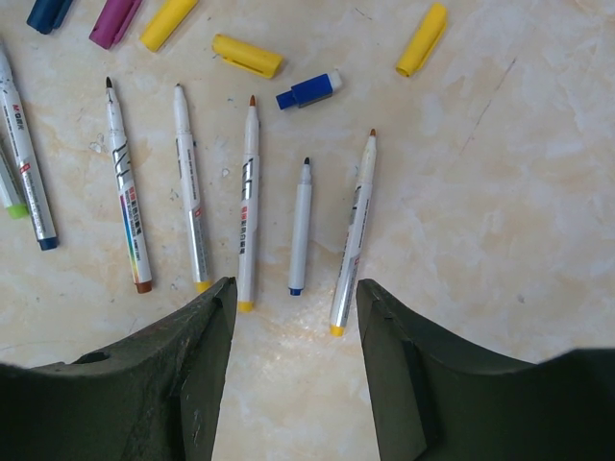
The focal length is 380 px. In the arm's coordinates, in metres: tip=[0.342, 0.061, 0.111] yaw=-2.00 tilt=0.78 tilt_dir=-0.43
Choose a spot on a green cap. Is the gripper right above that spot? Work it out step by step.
Green cap: pixel (17, 211)
Going straight down, the gripper lands at: (298, 252)
Error right in the image: about -0.178 m
Error up in the image: about 0.024 m
Image right, in the arm's axes = (cos(yaw), sin(yaw)) = (cos(-2.00), sin(-2.00)) = (-0.416, -0.909)
Image up, in the arm's axes = (-sin(yaw), cos(yaw)) = (0.909, -0.416)
Move = error right * image right + error up * image up = -0.178 * (-0.416, -0.909) + 0.024 * (0.909, -0.416) = (0.096, 0.152) m
Goal = tip + move = (0.342, 0.061) + (0.096, 0.152) = (0.438, 0.213) m
Distance to move = sqrt(0.096^2 + 0.152^2) = 0.180 m
Lined up (within 0.02 m)? 0.180 >= 0.02, so no
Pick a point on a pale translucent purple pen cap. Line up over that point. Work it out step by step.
Pale translucent purple pen cap: pixel (116, 16)
Going straight down, the gripper lands at: (298, 252)
Error right in the image: about -0.108 m
Error up in the image: about 0.141 m
Image right, in the arm's axes = (cos(yaw), sin(yaw)) = (cos(-2.00), sin(-2.00)) = (-0.416, -0.909)
Image up, in the arm's axes = (-sin(yaw), cos(yaw)) = (0.909, -0.416)
Move = error right * image right + error up * image up = -0.108 * (-0.416, -0.909) + 0.141 * (0.909, -0.416) = (0.173, 0.040) m
Goal = tip + move = (0.342, 0.061) + (0.173, 0.040) = (0.515, 0.101) m
Distance to move = sqrt(0.173^2 + 0.040^2) = 0.178 m
Lined up to begin with (within 0.02 m)? 0.178 >= 0.02, so no
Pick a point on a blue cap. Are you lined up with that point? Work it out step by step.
Blue cap: pixel (48, 244)
Going straight down, the gripper lands at: (298, 252)
Error right in the image: about -0.160 m
Error up in the image: about 0.004 m
Image right, in the arm's axes = (cos(yaw), sin(yaw)) = (cos(-2.00), sin(-2.00)) = (-0.416, -0.909)
Image up, in the arm's axes = (-sin(yaw), cos(yaw)) = (0.909, -0.416)
Move = error right * image right + error up * image up = -0.160 * (-0.416, -0.909) + 0.004 * (0.909, -0.416) = (0.070, 0.144) m
Goal = tip + move = (0.342, 0.061) + (0.070, 0.144) = (0.412, 0.205) m
Distance to move = sqrt(0.070^2 + 0.144^2) = 0.160 m
Lined up (within 0.02 m)? 0.160 >= 0.02, so no
